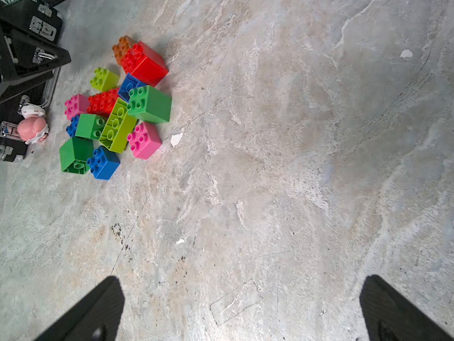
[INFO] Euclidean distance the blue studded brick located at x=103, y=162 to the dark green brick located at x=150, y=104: 111 mm
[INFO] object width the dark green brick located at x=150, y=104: 52 mm
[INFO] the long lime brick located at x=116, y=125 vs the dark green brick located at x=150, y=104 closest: The dark green brick
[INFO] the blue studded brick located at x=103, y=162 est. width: 40 mm
